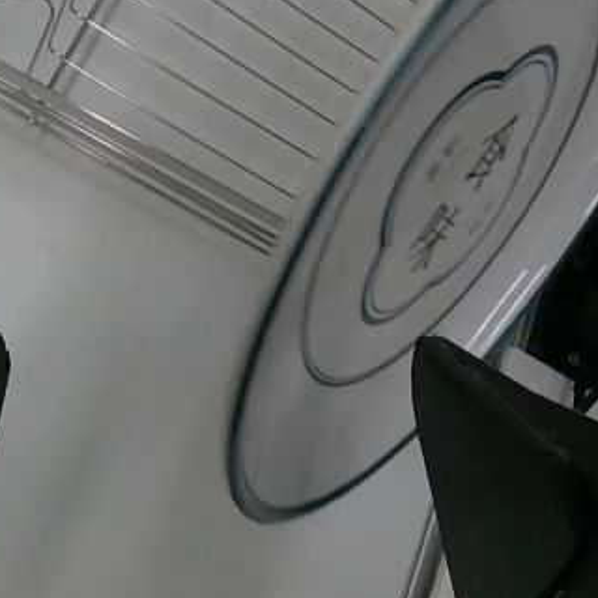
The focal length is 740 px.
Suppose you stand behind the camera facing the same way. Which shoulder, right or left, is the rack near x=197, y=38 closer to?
left
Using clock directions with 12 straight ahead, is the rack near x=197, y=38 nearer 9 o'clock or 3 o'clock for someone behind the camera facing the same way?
9 o'clock
